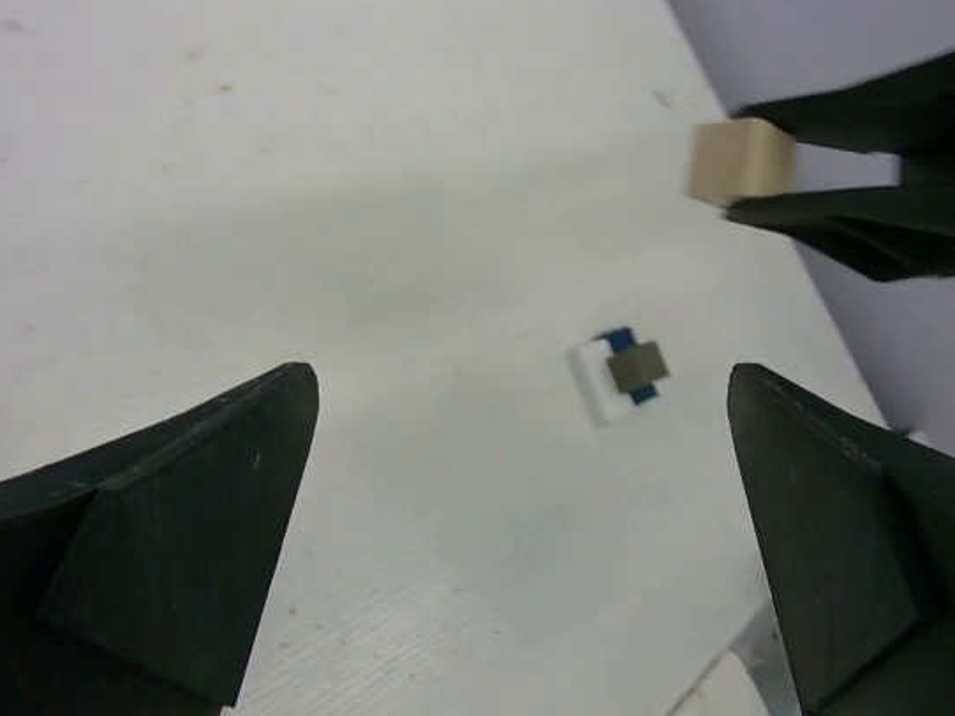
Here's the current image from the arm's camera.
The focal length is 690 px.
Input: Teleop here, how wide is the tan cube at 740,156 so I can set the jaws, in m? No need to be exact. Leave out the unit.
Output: 0.04
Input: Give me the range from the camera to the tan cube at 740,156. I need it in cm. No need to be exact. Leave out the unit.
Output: 27
